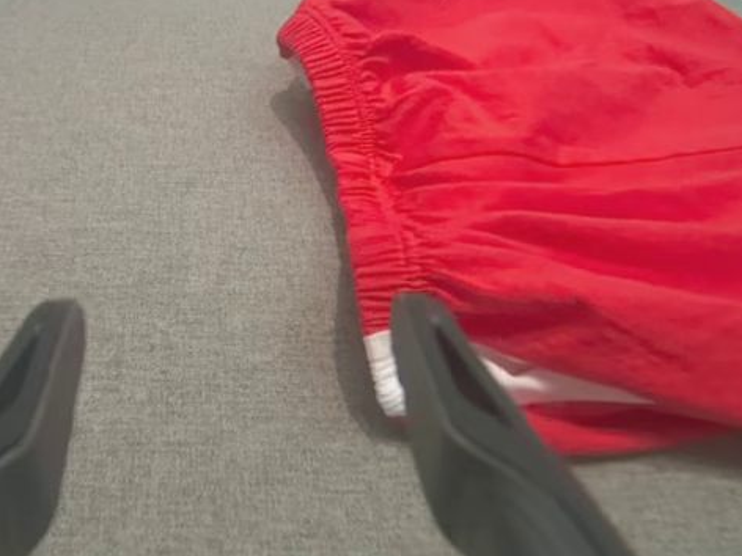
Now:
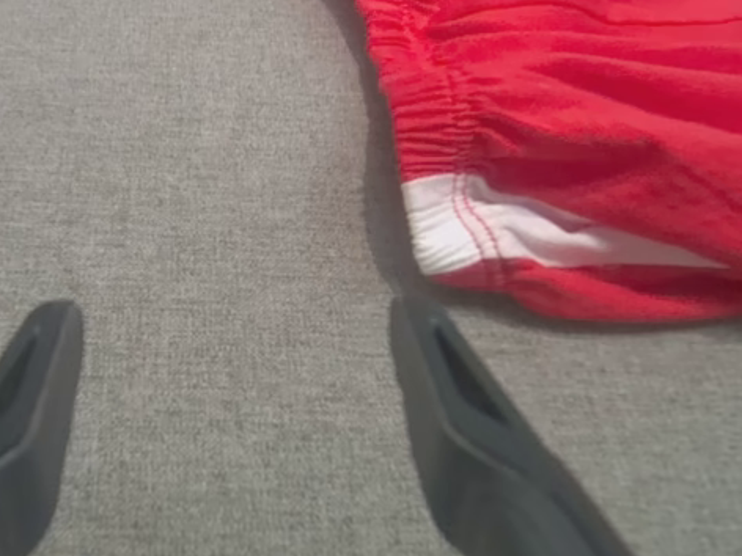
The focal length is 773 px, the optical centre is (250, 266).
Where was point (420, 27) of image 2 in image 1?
[385, 175]
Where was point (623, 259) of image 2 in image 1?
[566, 397]
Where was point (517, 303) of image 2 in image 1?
hidden
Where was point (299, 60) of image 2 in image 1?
[278, 205]
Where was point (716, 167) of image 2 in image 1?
[640, 319]
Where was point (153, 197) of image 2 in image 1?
[145, 342]
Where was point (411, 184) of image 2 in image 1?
[371, 337]
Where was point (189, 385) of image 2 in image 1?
[177, 525]
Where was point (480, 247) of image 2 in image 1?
hidden
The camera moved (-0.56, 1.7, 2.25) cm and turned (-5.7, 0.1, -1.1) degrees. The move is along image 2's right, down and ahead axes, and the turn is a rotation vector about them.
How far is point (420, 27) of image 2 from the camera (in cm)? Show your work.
Match in image 1: (385, 175)
Lens distortion: small
Without the rotation = (385, 175) rotated by (5.7, -0.1, 1.1) degrees = (388, 99)
Parallax in y = 99 - 27 = 72 px
Pixels from centre = 99 - 266 = -167 px
Depth = (focal length * move down - pixels from centre * move ahead) / parallax = (773 * 1.7 - (-167) * 2.25) / 72 = (1314.1 - (-375.75)) / 72 = 1689.85 / 72 = 23.5 cm
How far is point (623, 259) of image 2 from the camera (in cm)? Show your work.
Match in image 1: (566, 397)
Lens distortion: small
Without the rotation = (566, 397) rotated by (5.7, -0.1, 1.1) degrees = (559, 325)
Parallax in y = 325 - 259 = 66 px
Pixels from centre = 325 - 266 = 59 px
Depth = (focal length * move down - pixels from centre * move ahead) / parallax = (773 * 1.7 - 59 * 2.25) / 66 = (1314.1 - 132.75) / 66 = 1181.35 / 66 = 17.9 cm
